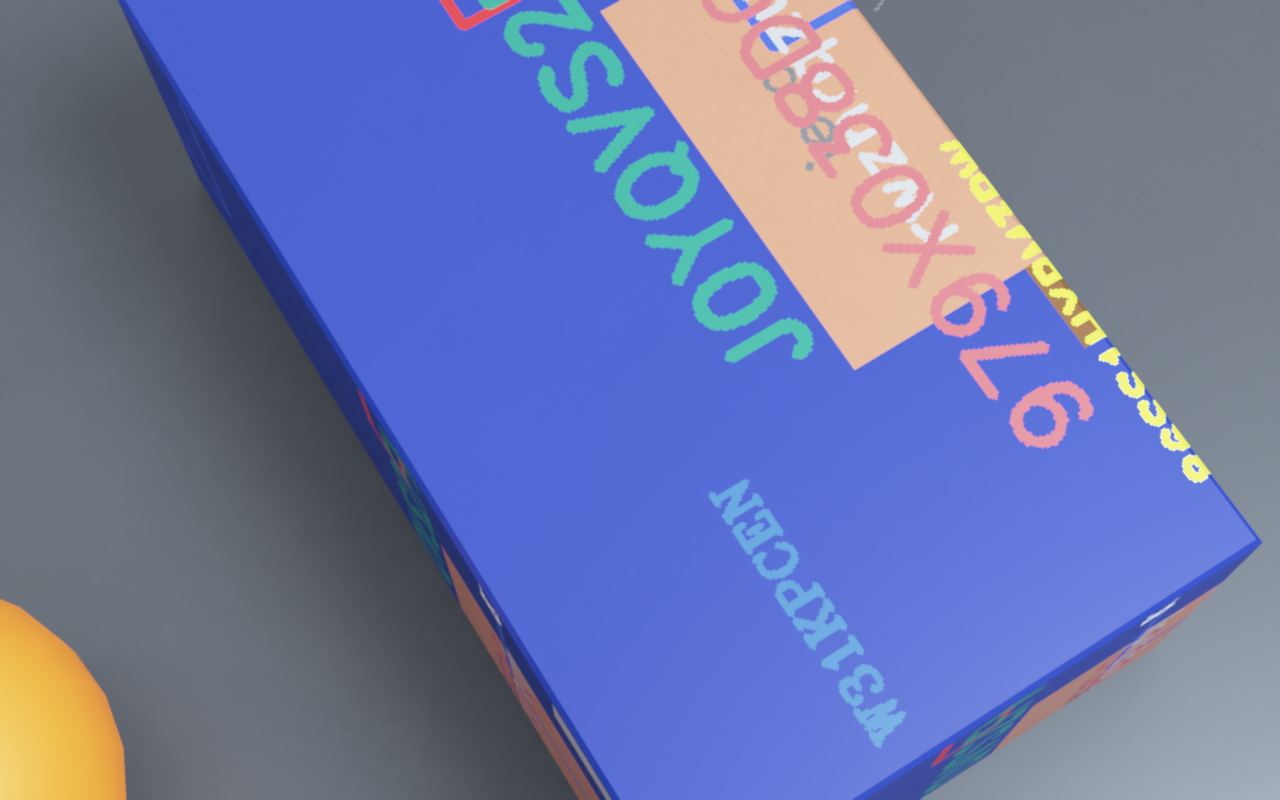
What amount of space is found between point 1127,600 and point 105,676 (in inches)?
6.43

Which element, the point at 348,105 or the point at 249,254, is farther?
the point at 249,254

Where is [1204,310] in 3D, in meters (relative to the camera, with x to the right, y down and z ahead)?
(0.097, -0.015, 0.353)

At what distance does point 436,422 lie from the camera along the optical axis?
11.02 inches

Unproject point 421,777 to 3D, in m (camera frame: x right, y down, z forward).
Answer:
(-0.035, 0.060, 0.325)

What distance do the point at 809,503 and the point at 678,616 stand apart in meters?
0.024

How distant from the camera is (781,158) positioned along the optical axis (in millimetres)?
294

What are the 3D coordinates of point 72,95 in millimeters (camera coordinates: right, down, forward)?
(-102, -55, 367)

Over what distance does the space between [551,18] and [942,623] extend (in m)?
0.106

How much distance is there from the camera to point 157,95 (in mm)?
367

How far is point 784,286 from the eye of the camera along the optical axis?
28.7cm

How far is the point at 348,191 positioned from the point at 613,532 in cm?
6.3

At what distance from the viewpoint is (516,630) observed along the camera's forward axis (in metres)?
0.270

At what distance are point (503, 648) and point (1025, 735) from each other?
8.9 cm

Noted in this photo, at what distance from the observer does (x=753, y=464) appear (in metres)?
0.278

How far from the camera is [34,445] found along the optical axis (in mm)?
344

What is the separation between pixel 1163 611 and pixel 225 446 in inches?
6.18

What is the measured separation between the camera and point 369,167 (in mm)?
293

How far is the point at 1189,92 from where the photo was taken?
0.367 m

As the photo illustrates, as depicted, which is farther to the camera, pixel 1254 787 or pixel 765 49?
pixel 1254 787
